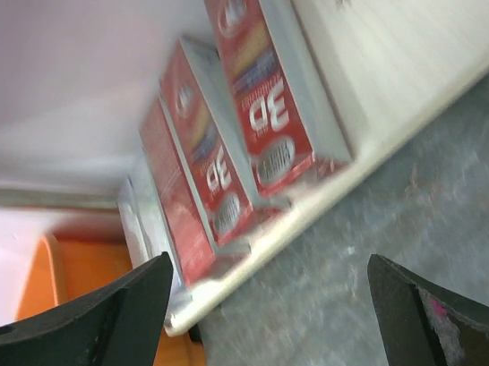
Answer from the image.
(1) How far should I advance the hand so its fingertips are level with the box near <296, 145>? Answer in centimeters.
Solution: About 9.1 centimeters.
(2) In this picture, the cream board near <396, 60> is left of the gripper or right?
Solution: Right.
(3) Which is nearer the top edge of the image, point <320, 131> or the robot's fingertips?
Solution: Point <320, 131>.
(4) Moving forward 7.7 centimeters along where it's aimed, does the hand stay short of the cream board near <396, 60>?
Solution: Yes.
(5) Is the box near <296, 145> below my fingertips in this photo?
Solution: No.
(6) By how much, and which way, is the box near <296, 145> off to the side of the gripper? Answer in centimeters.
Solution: 1.6 centimeters right.
